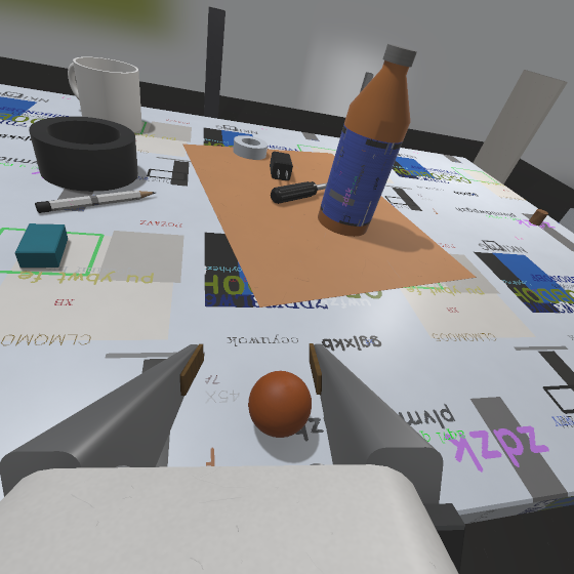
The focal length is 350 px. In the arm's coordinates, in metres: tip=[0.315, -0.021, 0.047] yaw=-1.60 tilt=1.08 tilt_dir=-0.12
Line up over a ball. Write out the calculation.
Ball: at (280, 404)
Where the gripper would land, going straight down: (237, 435)
Gap right in the image ≈ 0.020 m
Gap up in the image ≈ 0.003 m
Image right, in the arm's axes = (cos(yaw), sin(yaw)) = (cos(-1.60), sin(-1.60)) = (-0.029, -1.000)
Image up, in the arm's axes = (-sin(yaw), cos(yaw)) = (1.000, -0.029)
Move = gap right × image right + gap up × image up = 0.020 × (-0.029, -1.000) + 0.003 × (1.000, -0.029) = (0.002, -0.020) m
Goal = tip + move = (0.315, -0.021) + (0.002, -0.020) = (0.317, -0.041) m
Length of the move = √(0.002² + (-0.020)²) = 0.02010 m
Lined up to begin with (within 0.02 m)? 0.02010 ≥ 0.02, so no
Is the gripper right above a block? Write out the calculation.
Block: at (42, 246)
Where the gripper would land, going straight down: (237, 435)
Gap right in the image ≈ -0.177 m
Gap up in the image ≈ 0.139 m
Image right, in the arm's axes = (cos(yaw), sin(yaw)) = (cos(-1.60), sin(-1.60)) = (-0.029, -1.000)
Image up, in the arm's axes = (-sin(yaw), cos(yaw)) = (1.000, -0.029)
Move = gap right × image right + gap up × image up = -0.177 × (-0.029, -1.000) + 0.139 × (1.000, -0.029) = (0.144, 0.173) m
Goal = tip + move = (0.315, -0.021) + (0.144, 0.173) = (0.459, 0.152) m
Length of the move = √(0.144² + 0.173²) = 0.225 m
Lined up (within 0.02 m)? 0.225 ≥ 0.02, so no
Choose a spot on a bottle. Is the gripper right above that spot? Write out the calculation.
Bottle: at (368, 147)
Where the gripper would land, going straight down: (237, 435)
Gap right in the image ≈ 0.103 m
Gap up in the image ≈ 0.272 m
Image right, in the arm's axes = (cos(yaw), sin(yaw)) = (cos(-1.60), sin(-1.60)) = (-0.029, -1.000)
Image up, in the arm's axes = (-sin(yaw), cos(yaw)) = (1.000, -0.029)
Move = gap right × image right + gap up × image up = 0.103 × (-0.029, -1.000) + 0.272 × (1.000, -0.029) = (0.269, -0.111) m
Goal = tip + move = (0.315, -0.021) + (0.269, -0.111) = (0.584, -0.132) m
Length of the move = √(0.269² + (-0.111)²) = 0.291 m
Lined up (within 0.02 m)? 0.291 ≥ 0.02, so no
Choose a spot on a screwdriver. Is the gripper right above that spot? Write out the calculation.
Screwdriver: at (295, 192)
Where the gripper would land, going straight down: (237, 435)
Gap right in the image ≈ 0.046 m
Gap up in the image ≈ 0.337 m
Image right, in the arm's axes = (cos(yaw), sin(yaw)) = (cos(-1.60), sin(-1.60)) = (-0.029, -1.000)
Image up, in the arm's axes = (-sin(yaw), cos(yaw)) = (1.000, -0.029)
Move = gap right × image right + gap up × image up = 0.046 × (-0.029, -1.000) + 0.337 × (1.000, -0.029) = (0.336, -0.056) m
Goal = tip + move = (0.315, -0.021) + (0.336, -0.056) = (0.651, -0.077) m
Length of the move = √(0.336² + (-0.056)²) = 0.341 m
Lined up (within 0.02 m)? 0.341 ≥ 0.02, so no
